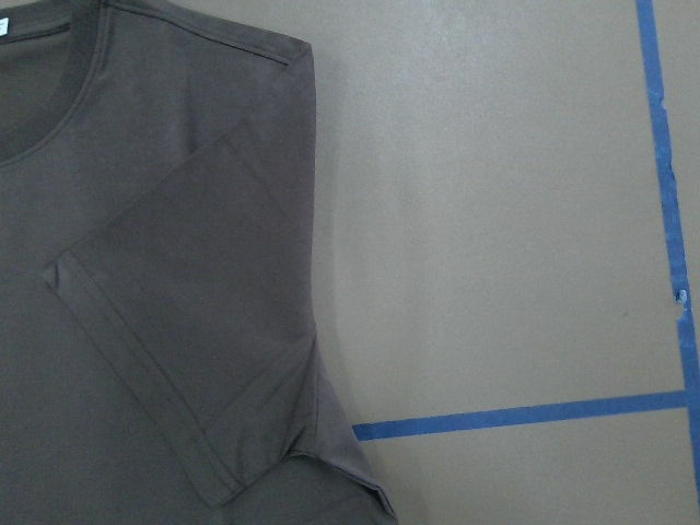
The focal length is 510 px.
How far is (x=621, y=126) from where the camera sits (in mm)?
301

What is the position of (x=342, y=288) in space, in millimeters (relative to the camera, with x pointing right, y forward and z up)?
(-5, 302, -16)

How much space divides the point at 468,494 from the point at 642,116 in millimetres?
246

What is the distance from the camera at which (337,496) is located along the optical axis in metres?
0.295

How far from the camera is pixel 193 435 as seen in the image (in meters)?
0.297

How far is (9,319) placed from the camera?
12.00 inches

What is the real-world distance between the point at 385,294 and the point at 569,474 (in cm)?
14.9

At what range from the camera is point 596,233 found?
0.299 m

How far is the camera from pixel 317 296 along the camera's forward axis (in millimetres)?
302

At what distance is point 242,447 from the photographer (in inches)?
11.68

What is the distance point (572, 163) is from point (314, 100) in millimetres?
159

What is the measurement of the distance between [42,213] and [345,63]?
206 mm

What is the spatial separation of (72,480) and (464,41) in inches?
13.87

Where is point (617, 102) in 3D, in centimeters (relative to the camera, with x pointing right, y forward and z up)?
(15.9, 30.2, 9.5)

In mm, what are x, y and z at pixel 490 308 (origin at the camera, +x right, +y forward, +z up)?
(82, 299, -28)

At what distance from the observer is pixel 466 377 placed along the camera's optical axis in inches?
11.71

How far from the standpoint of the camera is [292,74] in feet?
1.005

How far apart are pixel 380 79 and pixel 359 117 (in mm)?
27
